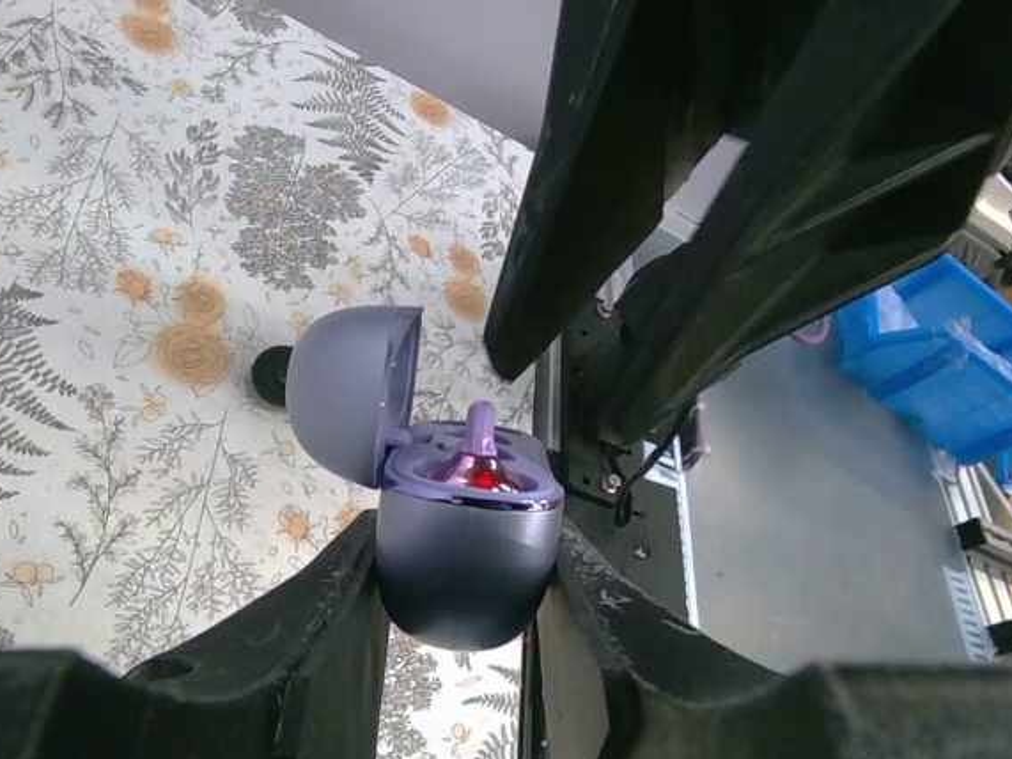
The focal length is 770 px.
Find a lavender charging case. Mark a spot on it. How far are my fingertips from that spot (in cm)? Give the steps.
Where the fingertips would meet: pixel (462, 530), depth ≈ 14.9 cm
Lavender charging case: pixel (467, 539), depth ≈ 10.3 cm
Forward = object depth - fingertip depth = 10.3 - 14.9 = -4.6 cm
Right of the fingertips ≈ 0.1 cm
Down from the fingertips ≈ -0.4 cm
Straight-line distance = √(forward² + right² + down²) = √((-4.6)² + 0.1² + (-0.4)²) = 4.6 cm
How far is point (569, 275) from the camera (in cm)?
13.9
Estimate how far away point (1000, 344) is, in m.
0.882
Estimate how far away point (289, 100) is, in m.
0.597
